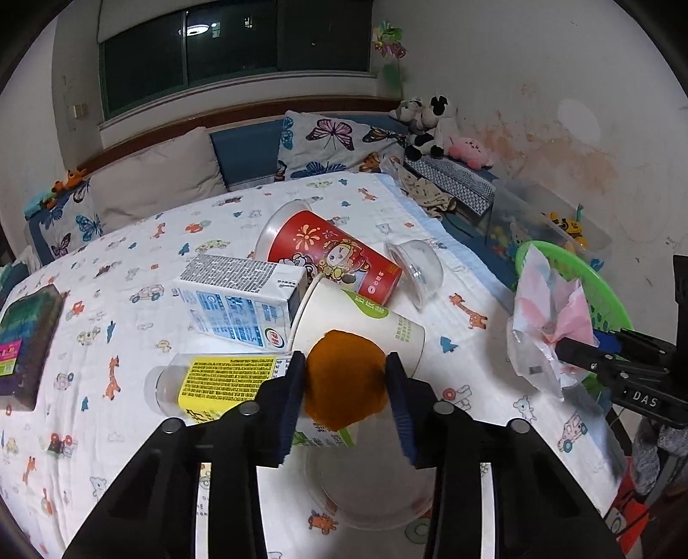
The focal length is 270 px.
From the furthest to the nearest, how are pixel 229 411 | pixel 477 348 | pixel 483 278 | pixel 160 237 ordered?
pixel 160 237 → pixel 483 278 → pixel 477 348 → pixel 229 411

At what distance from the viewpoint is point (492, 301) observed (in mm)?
265

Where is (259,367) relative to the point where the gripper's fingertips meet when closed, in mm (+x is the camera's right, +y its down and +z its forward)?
(-46, 6, 6)

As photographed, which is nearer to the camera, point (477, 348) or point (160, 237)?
point (477, 348)

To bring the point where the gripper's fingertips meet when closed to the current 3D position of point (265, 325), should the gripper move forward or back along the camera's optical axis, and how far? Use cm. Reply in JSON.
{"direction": "forward", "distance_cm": 6.2}

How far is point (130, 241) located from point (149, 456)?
0.464m

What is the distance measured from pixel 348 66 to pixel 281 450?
226.5 centimetres

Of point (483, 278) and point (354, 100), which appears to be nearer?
point (483, 278)

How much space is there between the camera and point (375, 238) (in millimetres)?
346

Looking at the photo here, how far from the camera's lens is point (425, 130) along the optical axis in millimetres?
1112

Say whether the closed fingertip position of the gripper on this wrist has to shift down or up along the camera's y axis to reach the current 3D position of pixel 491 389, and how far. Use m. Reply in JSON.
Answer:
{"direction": "down", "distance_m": 0.048}

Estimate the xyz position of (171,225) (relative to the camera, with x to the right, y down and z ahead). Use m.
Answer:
(-0.299, -0.118, 0.382)

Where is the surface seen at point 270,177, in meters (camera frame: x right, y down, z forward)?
(-0.332, -0.523, 1.094)

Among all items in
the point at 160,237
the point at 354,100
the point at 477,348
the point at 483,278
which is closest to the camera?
the point at 477,348

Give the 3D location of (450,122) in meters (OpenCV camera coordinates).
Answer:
(0.517, -0.817, 1.005)

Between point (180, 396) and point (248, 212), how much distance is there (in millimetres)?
338

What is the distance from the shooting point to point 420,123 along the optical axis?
43.58 inches

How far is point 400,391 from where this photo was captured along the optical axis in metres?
0.088

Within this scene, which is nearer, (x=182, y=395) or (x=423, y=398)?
(x=423, y=398)

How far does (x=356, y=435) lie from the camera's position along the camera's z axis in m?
0.130

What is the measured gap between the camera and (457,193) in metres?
0.983

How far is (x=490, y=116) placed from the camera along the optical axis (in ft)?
2.870

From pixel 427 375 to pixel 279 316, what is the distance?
5.00 inches

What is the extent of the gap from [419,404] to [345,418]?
3.9 centimetres

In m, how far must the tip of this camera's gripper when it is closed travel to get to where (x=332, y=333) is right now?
0.015

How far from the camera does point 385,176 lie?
0.514 metres

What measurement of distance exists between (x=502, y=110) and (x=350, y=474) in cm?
132.5
